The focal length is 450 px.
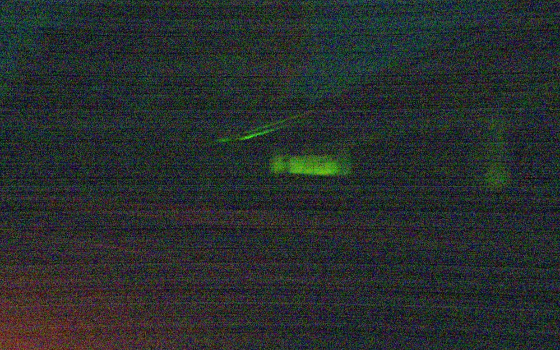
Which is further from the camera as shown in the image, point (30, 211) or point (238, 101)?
point (238, 101)

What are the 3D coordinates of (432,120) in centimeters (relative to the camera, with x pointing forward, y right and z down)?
(2628, 852, -301)

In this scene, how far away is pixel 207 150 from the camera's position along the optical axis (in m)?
41.0

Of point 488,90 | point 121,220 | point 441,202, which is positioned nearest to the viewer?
point 441,202

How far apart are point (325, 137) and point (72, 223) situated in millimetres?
25170

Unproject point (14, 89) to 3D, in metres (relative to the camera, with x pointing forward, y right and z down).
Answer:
(44.83, -28.05, -8.81)

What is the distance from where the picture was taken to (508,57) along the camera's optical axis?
17.2 metres

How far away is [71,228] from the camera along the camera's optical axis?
9981 millimetres

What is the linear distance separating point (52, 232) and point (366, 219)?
7.44 m

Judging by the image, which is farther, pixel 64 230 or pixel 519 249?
pixel 64 230

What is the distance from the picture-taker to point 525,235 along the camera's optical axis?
5.39 meters

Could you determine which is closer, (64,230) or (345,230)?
(345,230)

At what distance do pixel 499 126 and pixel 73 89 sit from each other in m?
28.0

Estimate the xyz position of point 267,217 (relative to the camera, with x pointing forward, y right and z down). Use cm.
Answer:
(744, -22, 68)

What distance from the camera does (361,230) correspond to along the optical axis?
21.4 feet

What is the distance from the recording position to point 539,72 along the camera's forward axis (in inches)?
651

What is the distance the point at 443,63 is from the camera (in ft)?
62.2

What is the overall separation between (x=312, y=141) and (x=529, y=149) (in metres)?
15.3

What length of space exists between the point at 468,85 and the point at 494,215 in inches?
617

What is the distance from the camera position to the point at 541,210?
215 inches

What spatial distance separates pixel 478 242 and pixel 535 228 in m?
0.61

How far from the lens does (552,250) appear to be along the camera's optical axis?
5238 millimetres

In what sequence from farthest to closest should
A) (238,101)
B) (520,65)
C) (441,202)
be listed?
(238,101), (520,65), (441,202)
